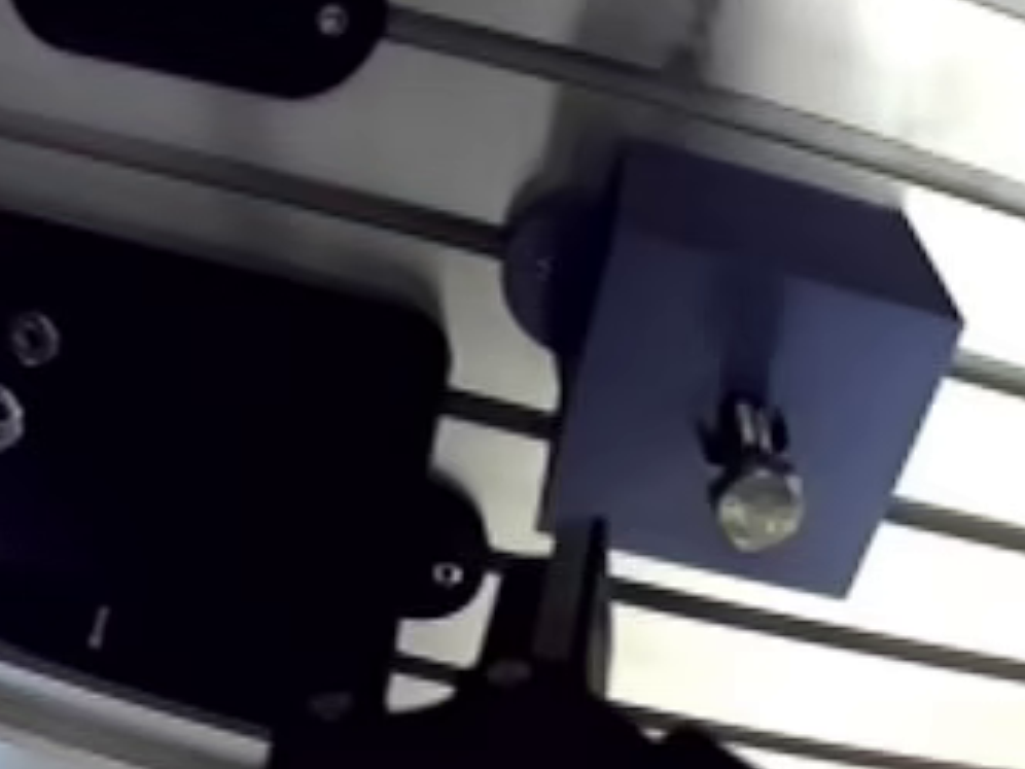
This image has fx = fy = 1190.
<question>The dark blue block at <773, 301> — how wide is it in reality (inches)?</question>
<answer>about 2.9 in</answer>
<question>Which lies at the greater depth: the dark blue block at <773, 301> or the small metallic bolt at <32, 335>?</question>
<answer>the small metallic bolt</answer>
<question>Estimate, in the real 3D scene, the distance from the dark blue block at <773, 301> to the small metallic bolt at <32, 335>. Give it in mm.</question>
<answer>about 219 mm</answer>
